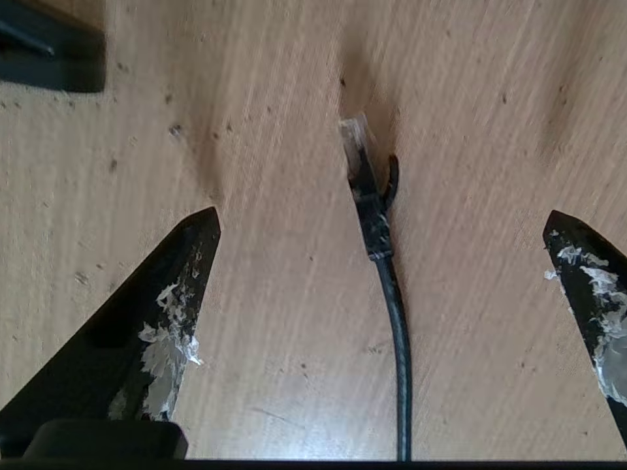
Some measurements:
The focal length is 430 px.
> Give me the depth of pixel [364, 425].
It's about 6.9 in away.
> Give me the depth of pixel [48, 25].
It's about 4.9 in away.
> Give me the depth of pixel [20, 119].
It's about 5.4 in away.
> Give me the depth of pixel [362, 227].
It's about 5.7 in away.
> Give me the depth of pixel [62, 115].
It's about 5.4 in away.
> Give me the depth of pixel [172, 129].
It's about 5.4 in away.
